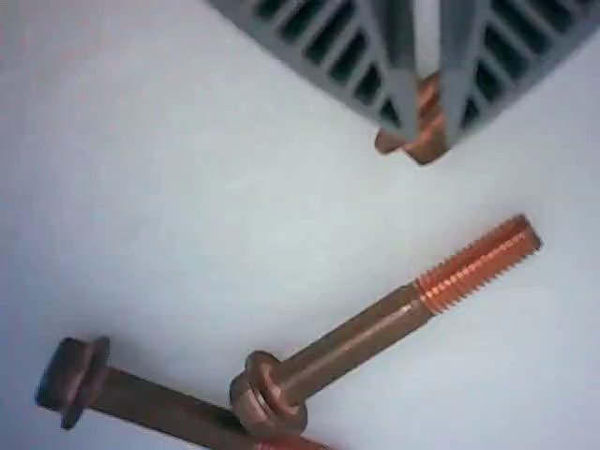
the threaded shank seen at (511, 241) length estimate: 1.6cm.
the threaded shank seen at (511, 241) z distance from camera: 5.4cm.
